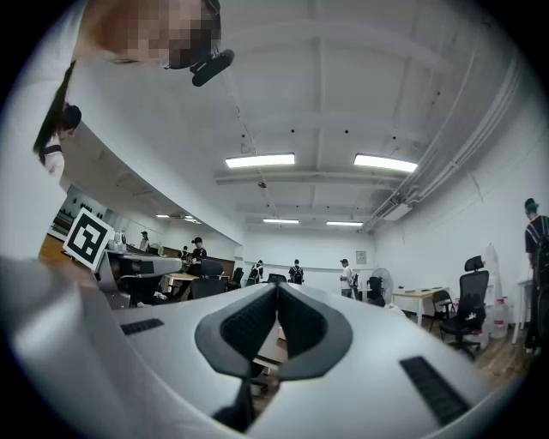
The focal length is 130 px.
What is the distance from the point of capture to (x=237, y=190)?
414.5 centimetres

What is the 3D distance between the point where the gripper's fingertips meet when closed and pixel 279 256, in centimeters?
533.3

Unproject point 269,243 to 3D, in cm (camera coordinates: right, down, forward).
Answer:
(-32.8, 103.1, 550.0)

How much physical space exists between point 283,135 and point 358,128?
4.930ft

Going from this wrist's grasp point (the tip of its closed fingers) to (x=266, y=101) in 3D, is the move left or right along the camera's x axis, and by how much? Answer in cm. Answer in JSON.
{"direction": "left", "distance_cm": 18.4}

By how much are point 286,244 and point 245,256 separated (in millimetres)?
1876

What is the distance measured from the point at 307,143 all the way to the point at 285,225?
347.9 centimetres

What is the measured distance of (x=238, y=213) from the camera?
498.3 cm

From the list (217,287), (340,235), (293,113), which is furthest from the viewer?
(340,235)

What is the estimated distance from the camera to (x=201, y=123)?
212.7cm

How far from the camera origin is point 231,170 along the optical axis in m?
3.360

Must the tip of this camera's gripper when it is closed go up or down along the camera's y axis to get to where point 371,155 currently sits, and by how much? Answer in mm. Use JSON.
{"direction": "up", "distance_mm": 1043}

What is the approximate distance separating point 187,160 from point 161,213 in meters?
4.957

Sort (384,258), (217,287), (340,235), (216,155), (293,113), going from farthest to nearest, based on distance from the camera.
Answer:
(340,235) → (384,258) → (216,155) → (293,113) → (217,287)

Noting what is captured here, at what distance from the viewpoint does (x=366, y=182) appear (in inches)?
111.31

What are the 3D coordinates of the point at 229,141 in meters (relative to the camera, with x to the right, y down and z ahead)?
(-1.069, -1.763, 2.533)

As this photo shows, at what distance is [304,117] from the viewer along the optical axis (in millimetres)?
1969

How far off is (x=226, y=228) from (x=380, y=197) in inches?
202.43

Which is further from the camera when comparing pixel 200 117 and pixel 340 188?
pixel 340 188

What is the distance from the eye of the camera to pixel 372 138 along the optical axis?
2.036 metres

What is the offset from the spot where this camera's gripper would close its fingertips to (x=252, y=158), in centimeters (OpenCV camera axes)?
(-39.6, -105.9, 186.3)

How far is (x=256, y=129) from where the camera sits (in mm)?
2299

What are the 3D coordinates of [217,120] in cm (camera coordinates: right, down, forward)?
(-119.9, -199.3, 208.0)

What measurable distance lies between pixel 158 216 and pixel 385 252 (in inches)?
404.52

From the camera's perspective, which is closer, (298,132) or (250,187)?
(298,132)

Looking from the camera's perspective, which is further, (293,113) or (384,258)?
(384,258)

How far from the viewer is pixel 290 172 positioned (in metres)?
3.032
